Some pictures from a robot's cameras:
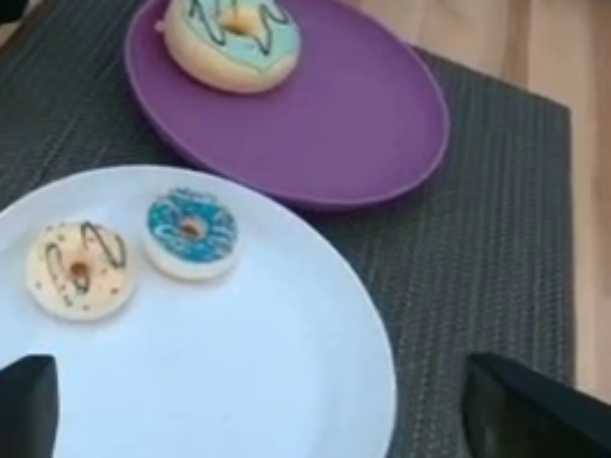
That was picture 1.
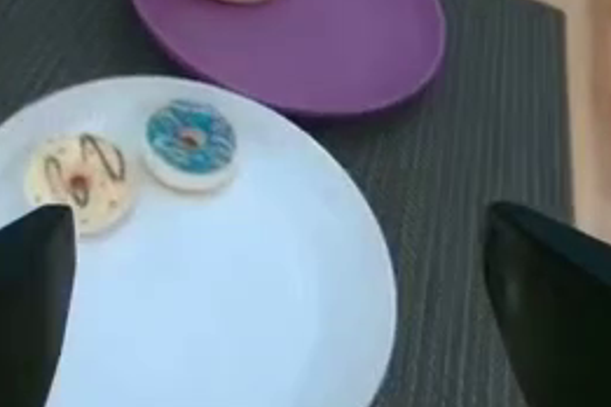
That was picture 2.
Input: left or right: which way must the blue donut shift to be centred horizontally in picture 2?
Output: right
